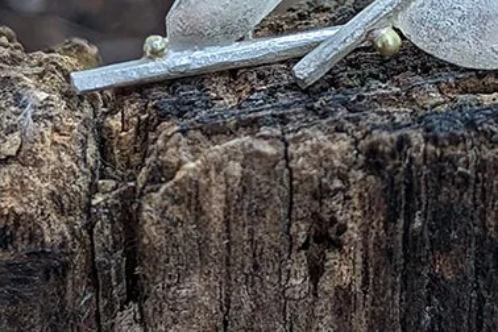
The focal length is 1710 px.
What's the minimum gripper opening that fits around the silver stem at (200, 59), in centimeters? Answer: 0.2cm.
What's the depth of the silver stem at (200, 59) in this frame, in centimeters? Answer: 12.7cm.
